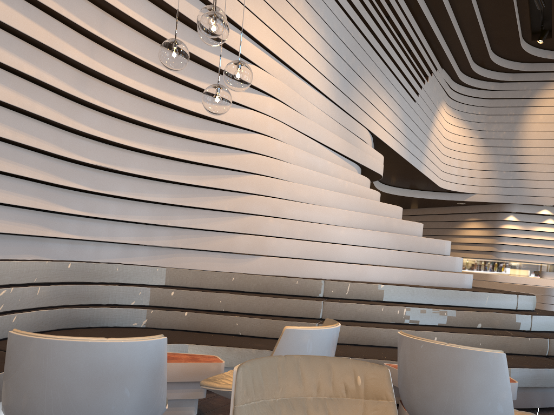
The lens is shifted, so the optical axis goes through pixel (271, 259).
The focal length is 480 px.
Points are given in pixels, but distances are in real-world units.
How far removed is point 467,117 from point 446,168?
1338 millimetres

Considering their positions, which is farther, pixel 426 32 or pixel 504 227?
pixel 504 227

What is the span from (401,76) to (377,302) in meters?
4.46

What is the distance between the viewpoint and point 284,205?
442cm

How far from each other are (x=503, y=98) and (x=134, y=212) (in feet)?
32.2

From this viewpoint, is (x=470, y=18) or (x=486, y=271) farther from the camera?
(x=486, y=271)

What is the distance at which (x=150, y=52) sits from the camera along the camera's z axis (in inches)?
130

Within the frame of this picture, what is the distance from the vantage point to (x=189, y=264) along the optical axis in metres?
4.20

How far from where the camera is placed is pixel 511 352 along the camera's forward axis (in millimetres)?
4372

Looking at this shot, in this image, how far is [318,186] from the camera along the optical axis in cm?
488

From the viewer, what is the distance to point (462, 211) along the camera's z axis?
11.8 metres

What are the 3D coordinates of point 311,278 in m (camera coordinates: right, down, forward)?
(0.38, 0.18, 4.48)

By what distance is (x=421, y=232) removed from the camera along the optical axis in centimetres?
557

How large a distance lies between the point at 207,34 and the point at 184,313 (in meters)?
2.32

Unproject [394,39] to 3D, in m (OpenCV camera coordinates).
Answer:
(1.86, -3.33, 7.22)

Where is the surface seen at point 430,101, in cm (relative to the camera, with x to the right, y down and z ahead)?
(303, -300, 910)

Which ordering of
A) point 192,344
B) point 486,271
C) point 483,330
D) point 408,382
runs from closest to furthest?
point 408,382 < point 192,344 < point 483,330 < point 486,271

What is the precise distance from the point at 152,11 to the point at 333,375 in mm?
2748

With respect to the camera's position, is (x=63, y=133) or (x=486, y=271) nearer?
(x=63, y=133)

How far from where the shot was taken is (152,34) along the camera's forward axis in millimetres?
3272

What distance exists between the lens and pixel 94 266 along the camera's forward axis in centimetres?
385

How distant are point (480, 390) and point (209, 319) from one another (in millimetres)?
2410

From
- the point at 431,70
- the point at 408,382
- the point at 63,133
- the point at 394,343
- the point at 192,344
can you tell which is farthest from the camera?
the point at 431,70
